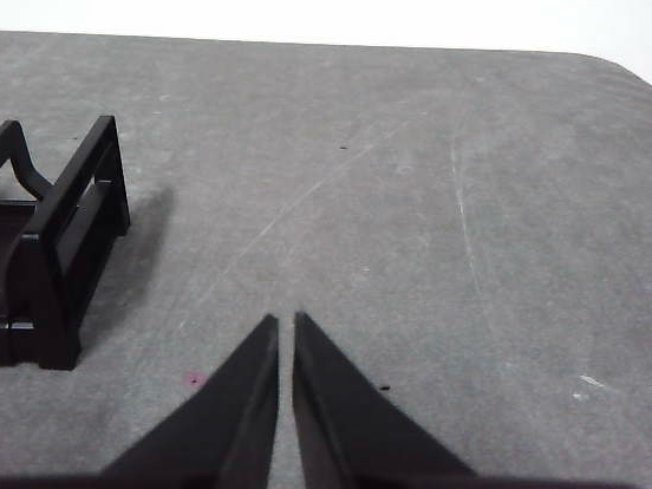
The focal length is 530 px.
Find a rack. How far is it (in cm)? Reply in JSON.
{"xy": [28, 263], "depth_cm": 21.9}
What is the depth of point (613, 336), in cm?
28.7
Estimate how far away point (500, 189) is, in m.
0.411
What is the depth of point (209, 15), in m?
0.678
